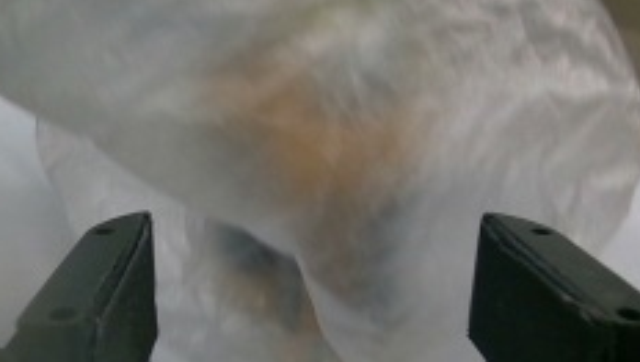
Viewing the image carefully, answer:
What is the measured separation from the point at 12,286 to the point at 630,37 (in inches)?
61.34

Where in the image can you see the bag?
(299, 67)

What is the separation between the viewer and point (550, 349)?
85 millimetres

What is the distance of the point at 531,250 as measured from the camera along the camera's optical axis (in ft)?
0.31

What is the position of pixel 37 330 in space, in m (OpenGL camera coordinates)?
(-0.031, -0.016, -0.062)

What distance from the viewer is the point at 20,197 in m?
0.42

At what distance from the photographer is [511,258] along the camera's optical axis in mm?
95

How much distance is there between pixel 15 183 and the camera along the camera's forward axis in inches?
17.11

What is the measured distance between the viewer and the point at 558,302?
0.08m

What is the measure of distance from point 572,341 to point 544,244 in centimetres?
2.0

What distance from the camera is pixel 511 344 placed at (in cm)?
9.6

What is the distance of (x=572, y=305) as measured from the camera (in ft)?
0.26

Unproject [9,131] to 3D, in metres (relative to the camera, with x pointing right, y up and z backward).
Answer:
(-0.271, 0.044, -0.501)
